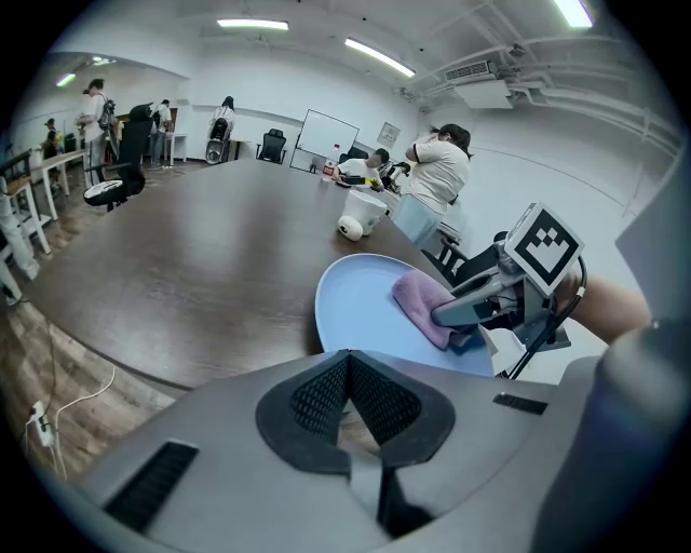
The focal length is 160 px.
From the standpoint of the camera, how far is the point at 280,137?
9.581 feet

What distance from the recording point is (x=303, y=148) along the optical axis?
319.0cm

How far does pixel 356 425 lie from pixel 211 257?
0.239m

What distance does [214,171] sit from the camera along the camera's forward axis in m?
0.448

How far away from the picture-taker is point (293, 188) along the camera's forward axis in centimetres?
54.0

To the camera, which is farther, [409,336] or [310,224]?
[310,224]

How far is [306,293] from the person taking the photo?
0.193m

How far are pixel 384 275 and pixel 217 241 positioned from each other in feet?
0.861

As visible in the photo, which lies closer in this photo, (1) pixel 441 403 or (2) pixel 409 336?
(1) pixel 441 403

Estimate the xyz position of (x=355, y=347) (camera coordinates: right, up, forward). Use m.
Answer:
(0.010, -0.073, 0.153)

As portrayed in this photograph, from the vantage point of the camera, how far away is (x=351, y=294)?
8.04 inches

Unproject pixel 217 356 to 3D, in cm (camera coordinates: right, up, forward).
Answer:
(-10.2, -6.6, 10.2)

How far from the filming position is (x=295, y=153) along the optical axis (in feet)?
10.588

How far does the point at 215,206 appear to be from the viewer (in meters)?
0.266

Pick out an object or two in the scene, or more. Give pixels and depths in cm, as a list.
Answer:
- pink cloth (421, 300): 21.0 cm
- light blue plate (362, 308): 19.5 cm

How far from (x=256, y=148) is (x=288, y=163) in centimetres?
88.9

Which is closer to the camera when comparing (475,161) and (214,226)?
(214,226)

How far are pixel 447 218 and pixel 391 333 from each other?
2.404 metres
